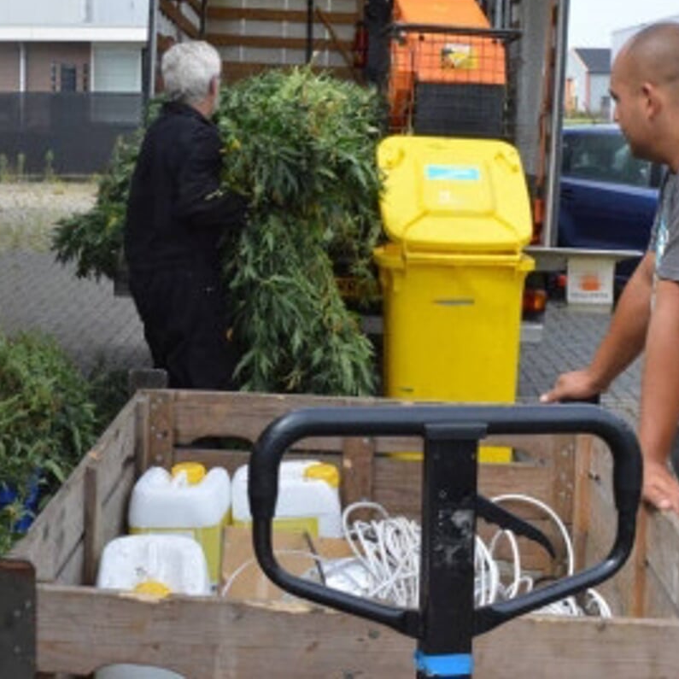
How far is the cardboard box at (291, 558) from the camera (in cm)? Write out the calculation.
Endpoints: (225, 540), (350, 554)
Actual span: about 30.9 cm
Span in the image = sqrt((350 - 225)^2 + (554 - 540)^2) = 126 px
Focal length: about 1340 px
Distance from the camera = focal length * actual span / span in the image = 1340 * 30.9 / 126 = 328.6 cm
